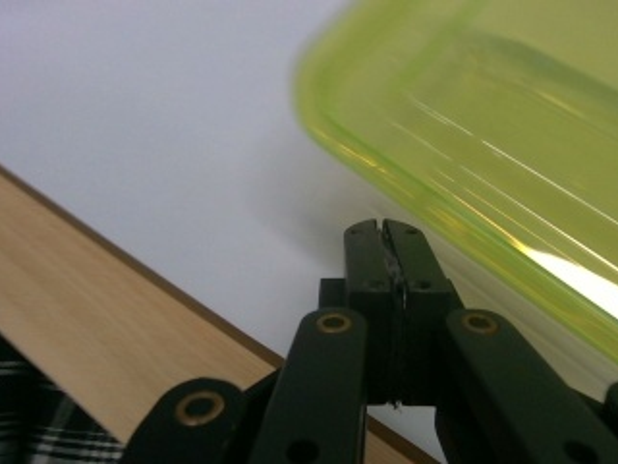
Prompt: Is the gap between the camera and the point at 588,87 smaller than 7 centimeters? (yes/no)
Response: no

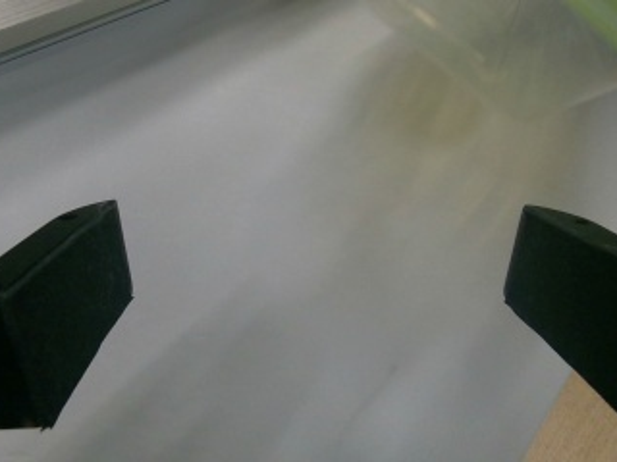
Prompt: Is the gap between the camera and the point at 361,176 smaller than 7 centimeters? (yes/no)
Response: no

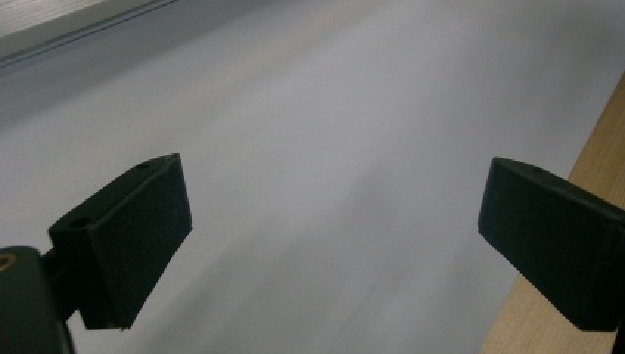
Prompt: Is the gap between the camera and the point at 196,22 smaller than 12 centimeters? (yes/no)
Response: no

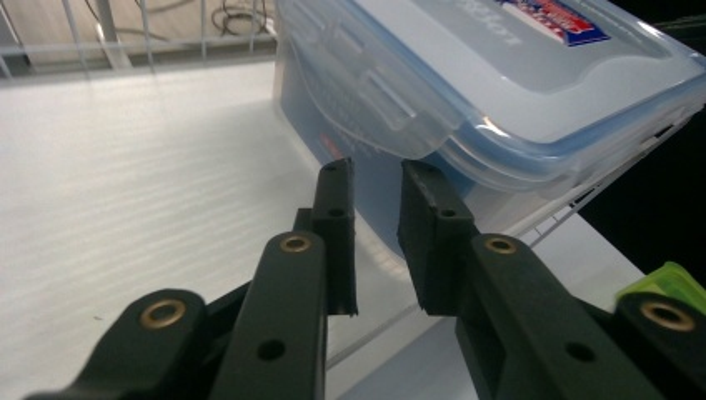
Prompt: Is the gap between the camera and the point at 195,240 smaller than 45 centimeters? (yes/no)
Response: yes

